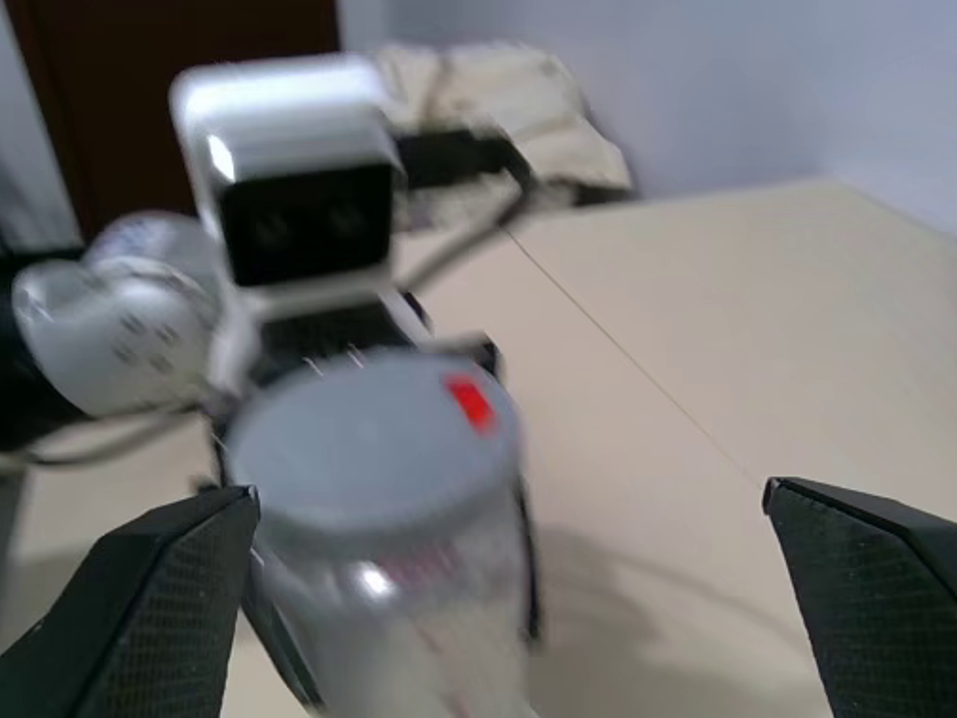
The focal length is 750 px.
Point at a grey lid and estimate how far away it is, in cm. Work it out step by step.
Location: (365, 458)
Endpoints: (233, 470), (520, 436)
Size in the image = √((520 - 233)² + (470 - 436)²) = 289 px
Actual size ≈ 4.8 cm
Distance from the camera = focal length × actual size / size in the image = 750 × 4.8 / 289 = 12.5 cm
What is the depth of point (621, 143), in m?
1.28
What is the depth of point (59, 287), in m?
0.25
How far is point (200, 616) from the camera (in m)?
0.08
